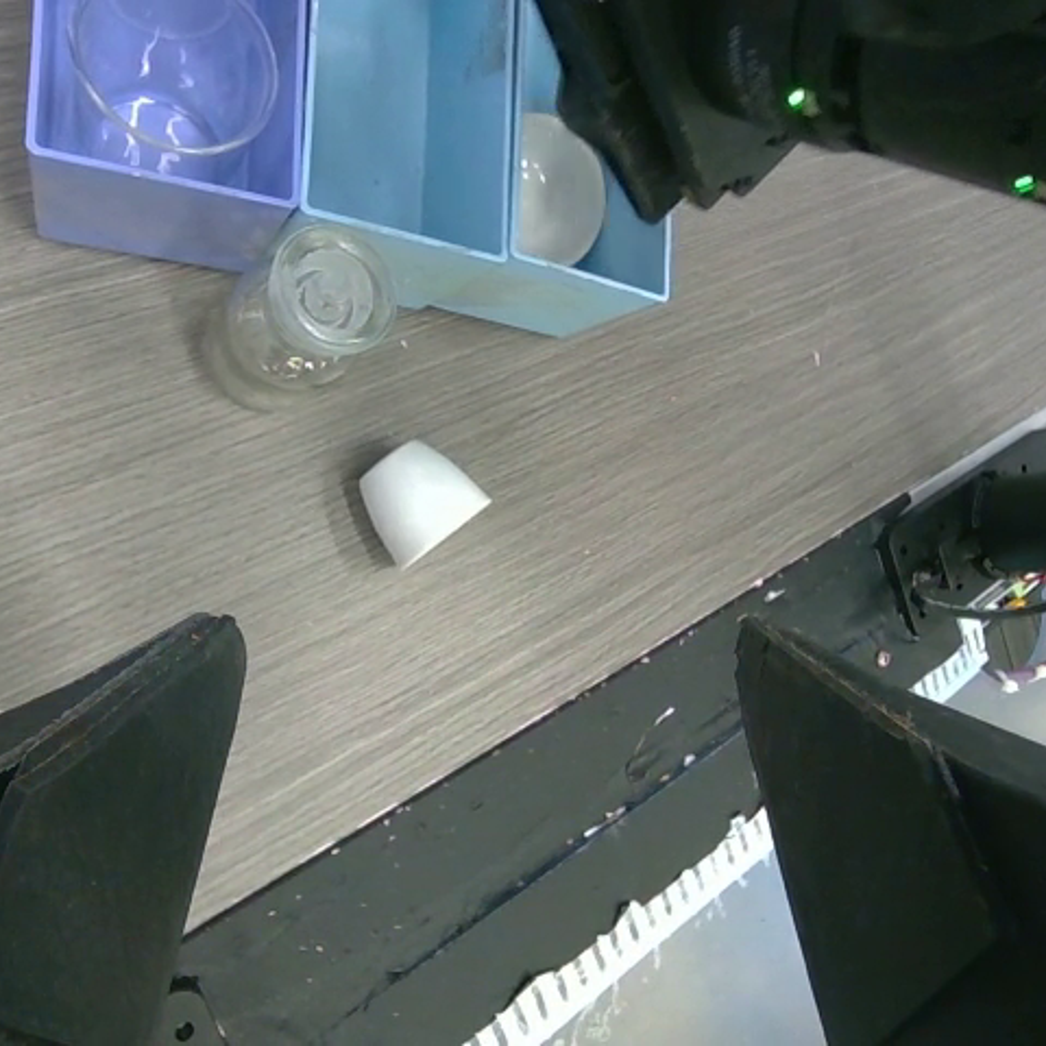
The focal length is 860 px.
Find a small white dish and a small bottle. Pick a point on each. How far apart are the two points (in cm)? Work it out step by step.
Small white dish: pixel (421, 500), depth: about 32.0 cm
Small bottle: pixel (314, 306), depth: about 24.5 cm
Difference across the image: about 5.8 cm
Depth difference = 32.0 - 24.5 = 7.5 cm
Distance = sqrt(difference across the image^2 + depth difference^2) = sqrt(5.8^2 + 7.5^2) = 9.5 cm
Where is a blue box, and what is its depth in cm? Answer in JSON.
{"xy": [101, 205], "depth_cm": 26.0}
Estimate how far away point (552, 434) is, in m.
0.388
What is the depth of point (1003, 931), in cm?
7.1
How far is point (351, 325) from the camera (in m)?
0.250
